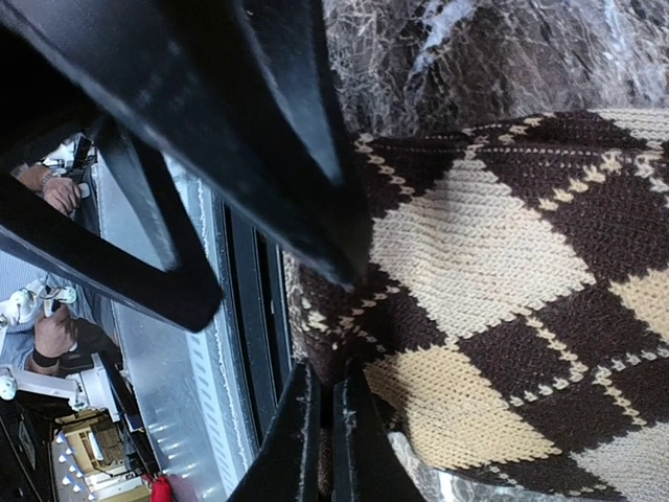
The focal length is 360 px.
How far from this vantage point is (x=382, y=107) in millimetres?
100

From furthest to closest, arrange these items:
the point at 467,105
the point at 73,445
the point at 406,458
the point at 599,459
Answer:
1. the point at 73,445
2. the point at 406,458
3. the point at 467,105
4. the point at 599,459

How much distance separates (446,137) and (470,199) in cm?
1.3

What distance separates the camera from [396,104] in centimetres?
9.6

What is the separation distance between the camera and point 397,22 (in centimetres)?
8.9

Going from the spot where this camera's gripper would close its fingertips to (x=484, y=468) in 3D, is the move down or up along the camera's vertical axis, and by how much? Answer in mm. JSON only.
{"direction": "down", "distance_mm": 24}

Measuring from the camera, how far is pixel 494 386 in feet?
0.218

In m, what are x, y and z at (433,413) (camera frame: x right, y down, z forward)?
(0.027, 0.039, 0.079)

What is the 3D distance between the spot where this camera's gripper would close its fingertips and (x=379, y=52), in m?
0.093

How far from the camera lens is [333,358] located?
76 millimetres

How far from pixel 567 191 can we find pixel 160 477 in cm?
78.5

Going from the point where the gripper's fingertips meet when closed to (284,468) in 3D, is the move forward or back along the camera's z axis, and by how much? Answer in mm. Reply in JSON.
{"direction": "back", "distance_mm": 35}

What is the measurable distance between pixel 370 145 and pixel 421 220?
19 millimetres

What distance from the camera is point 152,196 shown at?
0.255 ft

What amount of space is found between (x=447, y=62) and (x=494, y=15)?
0.018 metres

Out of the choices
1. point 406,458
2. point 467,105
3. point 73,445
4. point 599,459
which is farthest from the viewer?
point 73,445

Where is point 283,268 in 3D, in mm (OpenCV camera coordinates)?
(-17, 7, 150)

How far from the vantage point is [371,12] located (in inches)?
3.73

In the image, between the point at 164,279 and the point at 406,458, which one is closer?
the point at 164,279

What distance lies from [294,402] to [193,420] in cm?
27.3

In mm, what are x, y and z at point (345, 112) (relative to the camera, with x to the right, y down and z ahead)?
(7, -45, 111)

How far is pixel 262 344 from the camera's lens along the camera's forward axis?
170 mm

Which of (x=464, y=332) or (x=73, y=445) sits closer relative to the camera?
(x=464, y=332)

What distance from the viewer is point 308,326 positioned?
0.253 ft

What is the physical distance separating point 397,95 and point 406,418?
3.50 inches

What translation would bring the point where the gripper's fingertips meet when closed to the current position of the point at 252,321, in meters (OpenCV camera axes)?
(-0.037, 0.005, 0.094)
